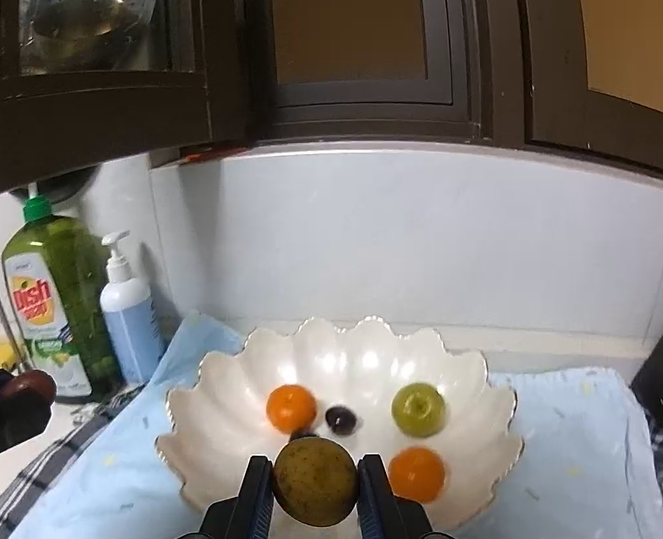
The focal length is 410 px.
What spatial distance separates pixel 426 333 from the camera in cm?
40.0

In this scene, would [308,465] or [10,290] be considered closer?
[308,465]

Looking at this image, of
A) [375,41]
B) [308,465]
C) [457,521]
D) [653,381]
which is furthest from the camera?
[375,41]

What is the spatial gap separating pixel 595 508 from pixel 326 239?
1.184 ft

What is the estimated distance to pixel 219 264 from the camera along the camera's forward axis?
1.460ft

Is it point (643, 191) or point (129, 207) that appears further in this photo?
point (129, 207)

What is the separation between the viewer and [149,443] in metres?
0.342

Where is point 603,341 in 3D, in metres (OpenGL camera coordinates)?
(0.327, -0.068, -0.405)

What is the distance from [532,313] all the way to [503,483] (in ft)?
0.664

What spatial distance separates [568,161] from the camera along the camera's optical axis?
38.4 centimetres

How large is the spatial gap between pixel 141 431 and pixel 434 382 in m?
0.300

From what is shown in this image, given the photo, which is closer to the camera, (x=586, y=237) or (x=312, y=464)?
(x=312, y=464)

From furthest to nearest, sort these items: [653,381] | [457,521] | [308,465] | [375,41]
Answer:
[375,41] > [653,381] > [457,521] > [308,465]

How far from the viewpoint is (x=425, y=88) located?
0.490 m

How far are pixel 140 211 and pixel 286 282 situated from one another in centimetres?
19.1

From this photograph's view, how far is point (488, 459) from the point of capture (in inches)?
10.11

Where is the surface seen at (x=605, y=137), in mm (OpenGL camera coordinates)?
(323, 177, -393)

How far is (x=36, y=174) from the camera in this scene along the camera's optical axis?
0.208 metres

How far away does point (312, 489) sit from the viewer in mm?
98

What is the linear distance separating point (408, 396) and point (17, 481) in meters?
0.394

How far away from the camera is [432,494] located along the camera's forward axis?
25.3 cm

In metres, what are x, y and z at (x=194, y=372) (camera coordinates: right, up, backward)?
(-0.161, -0.116, -0.444)

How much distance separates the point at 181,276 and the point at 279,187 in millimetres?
159
